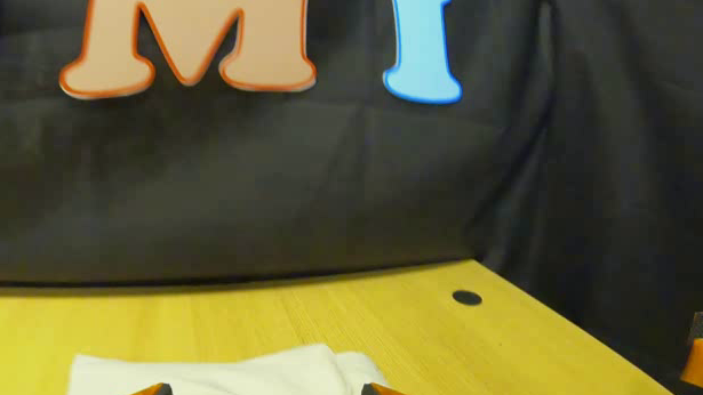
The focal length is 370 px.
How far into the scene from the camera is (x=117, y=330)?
373 mm

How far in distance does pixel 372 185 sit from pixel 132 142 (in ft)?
1.197

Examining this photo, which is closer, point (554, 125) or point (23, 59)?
point (23, 59)

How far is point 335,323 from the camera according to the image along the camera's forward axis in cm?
48.9

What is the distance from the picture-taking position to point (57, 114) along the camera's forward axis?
32.7cm

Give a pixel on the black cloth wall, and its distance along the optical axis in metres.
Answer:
(252,182), 0.492 metres

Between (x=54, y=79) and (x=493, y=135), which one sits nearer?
(x=54, y=79)

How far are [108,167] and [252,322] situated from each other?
30.8 centimetres

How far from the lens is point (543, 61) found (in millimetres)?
605

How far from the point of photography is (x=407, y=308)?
0.554 meters

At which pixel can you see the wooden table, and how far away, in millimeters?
(526, 365), 426 millimeters

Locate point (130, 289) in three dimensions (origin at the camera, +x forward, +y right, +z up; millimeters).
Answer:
(475, -339, -160)

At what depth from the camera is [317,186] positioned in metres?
0.545

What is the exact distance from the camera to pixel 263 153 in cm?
48.4

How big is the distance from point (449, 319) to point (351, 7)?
1.802 ft

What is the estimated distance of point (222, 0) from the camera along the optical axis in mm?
373

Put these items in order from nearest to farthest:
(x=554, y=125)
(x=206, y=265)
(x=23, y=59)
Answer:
(x=23, y=59) → (x=206, y=265) → (x=554, y=125)

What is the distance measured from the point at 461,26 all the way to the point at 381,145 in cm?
29.3

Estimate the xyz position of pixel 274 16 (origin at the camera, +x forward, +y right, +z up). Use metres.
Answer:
(0.416, -0.084, 0.270)
